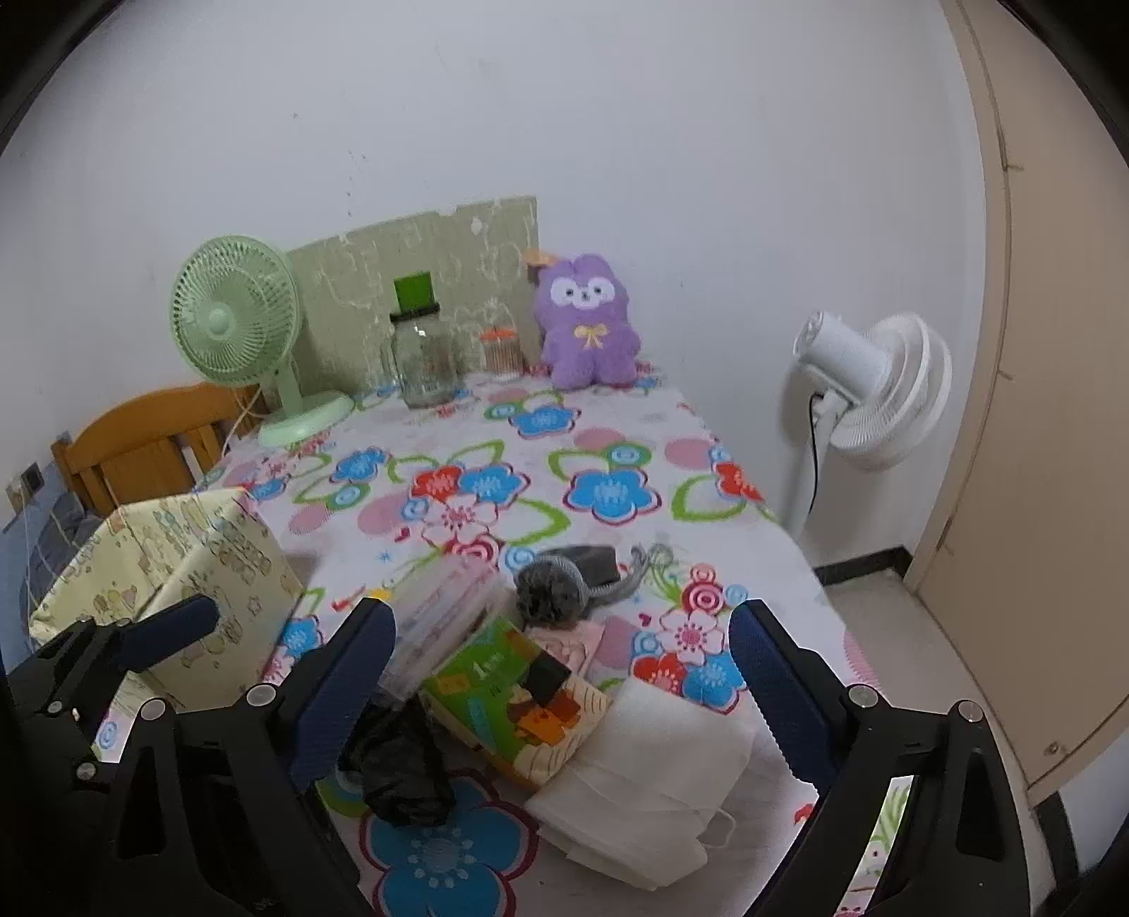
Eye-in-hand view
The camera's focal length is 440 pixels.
The side of the image the green lid must move toward to reach the white floor fan is the right.
the on-screen vertical direction for getting the green lid to the fabric box @ (209,542) is down
For the purple plush rabbit to get to the white floor fan, it must be dragged across the image to the right.
From the fabric box @ (209,542), the spot where the purple plush rabbit @ (582,300) is lies, in the camera's frame, 0.238 m right, 0.287 m up and 0.369 m forward.
Relative to the white floor fan, the fabric box @ (209,542) in camera depth is closer.
the fabric box @ (209,542) is the destination; in depth from the camera, the green lid goes closer
Considering only the image's vertical axis, the way the fabric box @ (209,542) lies from the white floor fan is down.
